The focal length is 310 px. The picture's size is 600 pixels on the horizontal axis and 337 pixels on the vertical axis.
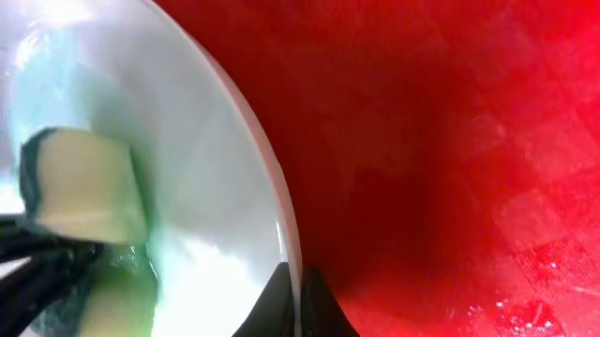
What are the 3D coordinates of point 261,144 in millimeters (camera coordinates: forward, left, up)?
(96, 11, 7)

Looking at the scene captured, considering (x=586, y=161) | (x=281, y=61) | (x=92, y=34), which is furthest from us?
(x=92, y=34)

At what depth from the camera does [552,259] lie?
0.238ft

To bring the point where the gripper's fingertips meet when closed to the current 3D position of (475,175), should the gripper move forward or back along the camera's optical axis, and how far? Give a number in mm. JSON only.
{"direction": "back", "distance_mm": 19}

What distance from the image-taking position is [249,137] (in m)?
0.096

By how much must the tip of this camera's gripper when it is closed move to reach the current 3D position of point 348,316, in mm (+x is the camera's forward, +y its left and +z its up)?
(5, -17, -14)

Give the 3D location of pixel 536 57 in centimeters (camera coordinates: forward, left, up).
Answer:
(6.6, -5.2, 2.4)

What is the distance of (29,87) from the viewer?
0.136 metres

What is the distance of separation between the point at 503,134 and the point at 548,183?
15mm

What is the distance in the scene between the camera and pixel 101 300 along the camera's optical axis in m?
0.120

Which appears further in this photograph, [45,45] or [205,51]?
[45,45]

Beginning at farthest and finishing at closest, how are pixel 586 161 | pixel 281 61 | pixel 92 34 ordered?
pixel 92 34, pixel 281 61, pixel 586 161

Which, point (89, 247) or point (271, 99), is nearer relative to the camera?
point (271, 99)

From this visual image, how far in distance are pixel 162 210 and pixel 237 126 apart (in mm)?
51

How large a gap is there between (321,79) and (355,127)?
0.017 meters

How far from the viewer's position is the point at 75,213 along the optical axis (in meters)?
0.108

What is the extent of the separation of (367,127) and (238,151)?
0.137ft

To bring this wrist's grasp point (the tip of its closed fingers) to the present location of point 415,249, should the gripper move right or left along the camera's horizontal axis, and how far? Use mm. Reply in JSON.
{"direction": "right", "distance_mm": 34}

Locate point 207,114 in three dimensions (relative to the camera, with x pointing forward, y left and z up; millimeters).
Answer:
(101, 30, 18)

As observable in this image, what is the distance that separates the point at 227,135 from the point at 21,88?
113mm

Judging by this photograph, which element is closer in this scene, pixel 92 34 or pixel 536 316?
pixel 536 316

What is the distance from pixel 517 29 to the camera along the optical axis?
2.61 inches

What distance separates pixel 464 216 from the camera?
79mm

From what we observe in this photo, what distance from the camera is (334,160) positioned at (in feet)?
0.295

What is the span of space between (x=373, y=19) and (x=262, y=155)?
0.050 meters

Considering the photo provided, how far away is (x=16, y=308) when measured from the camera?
0.346 feet

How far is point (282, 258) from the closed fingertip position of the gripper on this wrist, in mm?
9
